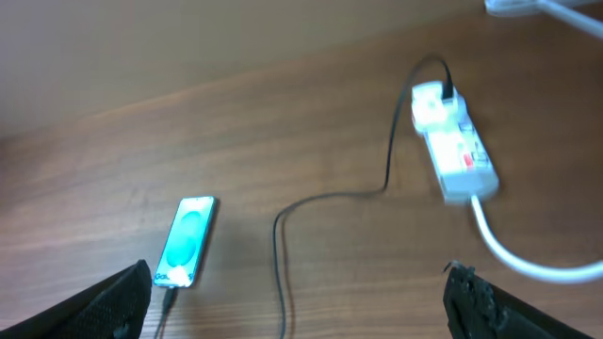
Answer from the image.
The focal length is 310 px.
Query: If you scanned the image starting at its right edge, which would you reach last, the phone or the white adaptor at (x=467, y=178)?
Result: The phone.
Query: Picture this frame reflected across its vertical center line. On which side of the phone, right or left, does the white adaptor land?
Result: Left.
